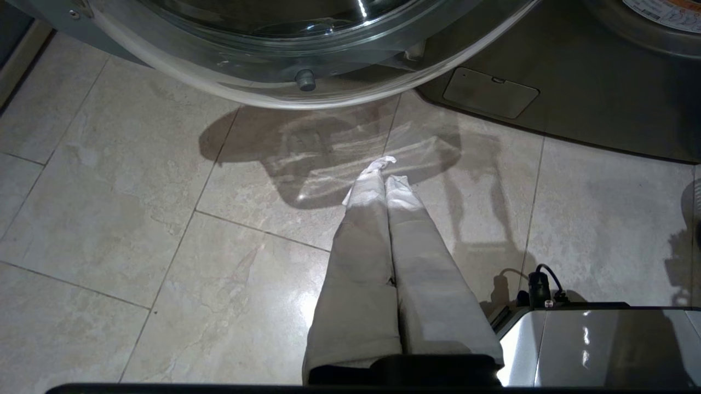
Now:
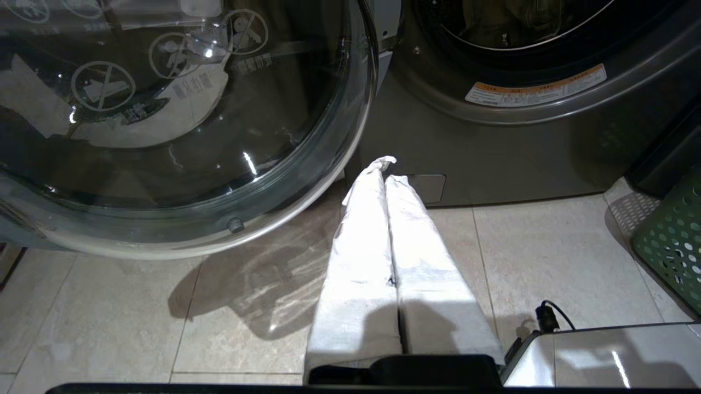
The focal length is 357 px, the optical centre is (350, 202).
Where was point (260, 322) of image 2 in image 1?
[289, 188]
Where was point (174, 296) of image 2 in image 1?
[206, 135]
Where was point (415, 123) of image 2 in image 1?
[544, 15]
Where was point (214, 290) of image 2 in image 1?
[249, 141]
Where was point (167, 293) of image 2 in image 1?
[199, 130]
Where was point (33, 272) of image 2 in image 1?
[61, 65]
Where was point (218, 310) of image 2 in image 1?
[249, 162]
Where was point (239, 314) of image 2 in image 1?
[270, 173]
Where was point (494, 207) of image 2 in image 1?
[568, 143]
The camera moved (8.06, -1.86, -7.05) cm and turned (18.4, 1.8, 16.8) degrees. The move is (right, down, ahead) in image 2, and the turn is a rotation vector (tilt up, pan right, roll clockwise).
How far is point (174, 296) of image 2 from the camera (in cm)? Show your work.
Match in image 1: (206, 135)
Lens distortion: small
Without the rotation = (206, 135) rotated by (-18.4, -1.8, -16.8) degrees = (195, 296)
Disparity in x = 195 − 174 = 21 px
Pixels from centre = 195 − 350 = -155 px
Depth = (focal length × move right − pixels from centre × move ahead) ÷ disparity = (357 × 8.06 − (-155) × (-7.05)) ÷ 21 = (2877.42 − 1092.75) ÷ 21 = 1784.67 ÷ 21 = 85.0 cm
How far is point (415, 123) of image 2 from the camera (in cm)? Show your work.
Match in image 1: (544, 15)
Lens distortion: small
Without the rotation = (544, 15) rotated by (-18.4, -1.8, -16.8) degrees = (469, 106)
Disparity in x = 469 − 415 = 54 px
Pixels from centre = 469 − 350 = 119 px
Depth = (focal length × move right − pixels from centre × move ahead) ÷ disparity = (357 × 8.06 − 119 × (-7.05)) ÷ 54 = (2877.42 − (-838.95)) ÷ 54 = 3716.37 ÷ 54 = 68.8 cm
